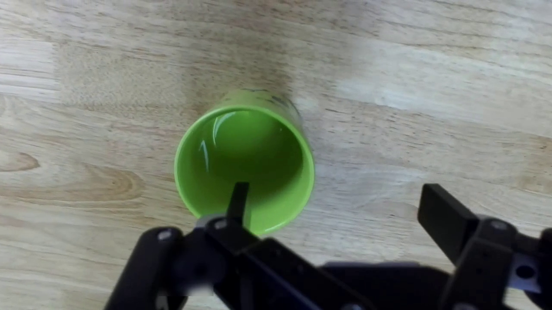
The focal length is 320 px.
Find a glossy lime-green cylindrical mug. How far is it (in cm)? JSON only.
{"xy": [244, 144], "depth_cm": 28.3}
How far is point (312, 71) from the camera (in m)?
0.262
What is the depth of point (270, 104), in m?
0.190
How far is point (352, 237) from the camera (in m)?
0.317
